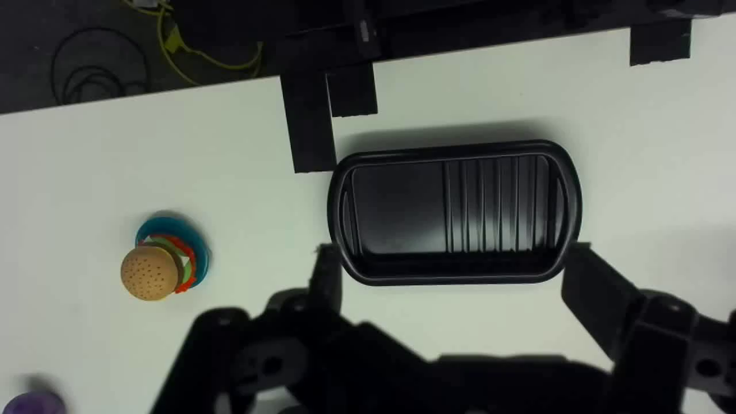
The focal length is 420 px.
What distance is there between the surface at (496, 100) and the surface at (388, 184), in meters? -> 0.137 m
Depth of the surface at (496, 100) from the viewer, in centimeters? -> 41.8 cm
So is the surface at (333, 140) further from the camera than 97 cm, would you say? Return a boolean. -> false
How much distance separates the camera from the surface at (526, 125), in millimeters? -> 422 mm
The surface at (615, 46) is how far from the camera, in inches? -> 15.3 in
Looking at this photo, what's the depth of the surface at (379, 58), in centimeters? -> 43.5 cm
